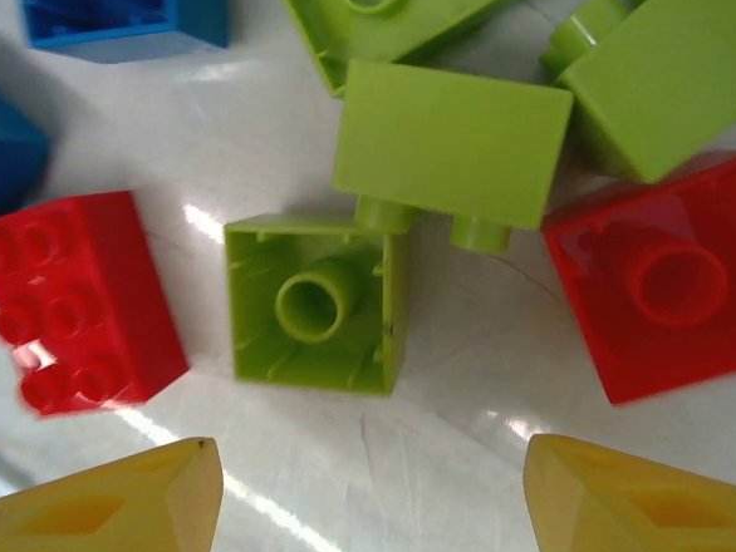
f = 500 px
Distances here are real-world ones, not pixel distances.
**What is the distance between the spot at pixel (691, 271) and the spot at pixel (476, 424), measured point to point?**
55 mm

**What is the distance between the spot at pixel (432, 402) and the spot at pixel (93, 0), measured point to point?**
111 mm

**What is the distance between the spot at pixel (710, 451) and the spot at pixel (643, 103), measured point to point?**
78 mm

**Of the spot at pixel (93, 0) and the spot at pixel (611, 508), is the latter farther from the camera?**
nope

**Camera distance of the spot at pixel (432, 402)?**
113 mm

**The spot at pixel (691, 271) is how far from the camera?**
78 mm

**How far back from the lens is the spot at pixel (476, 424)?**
112 mm

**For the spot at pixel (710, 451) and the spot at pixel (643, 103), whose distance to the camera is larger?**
the spot at pixel (710, 451)

